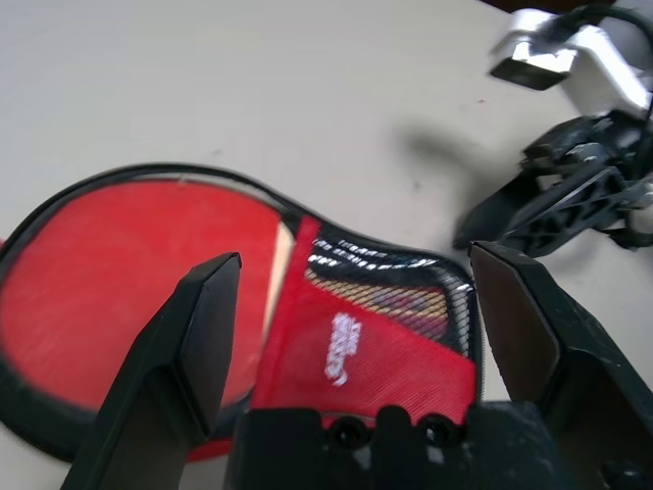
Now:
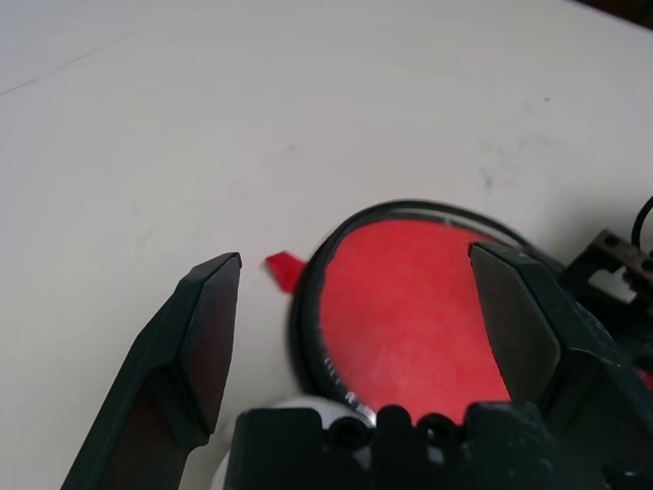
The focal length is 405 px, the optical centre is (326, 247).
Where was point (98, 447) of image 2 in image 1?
on the gripper
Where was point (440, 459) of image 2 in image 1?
on the gripper
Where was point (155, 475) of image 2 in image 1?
on the gripper
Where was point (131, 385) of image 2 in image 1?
on the gripper
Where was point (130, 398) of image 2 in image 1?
on the gripper
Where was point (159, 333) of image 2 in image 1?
on the gripper
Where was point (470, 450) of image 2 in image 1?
on the gripper
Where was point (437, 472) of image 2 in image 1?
on the gripper
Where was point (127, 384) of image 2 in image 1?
on the gripper
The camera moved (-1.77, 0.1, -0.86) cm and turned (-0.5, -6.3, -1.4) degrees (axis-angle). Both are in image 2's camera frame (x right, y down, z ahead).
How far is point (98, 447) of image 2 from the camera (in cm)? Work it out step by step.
In image 1: it moves with the camera, so can't triangulate
Depth by eye ≈ 6.2 cm
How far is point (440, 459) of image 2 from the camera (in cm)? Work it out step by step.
In image 1: it moves with the camera, so can't triangulate
Depth by eye ≈ 5.6 cm
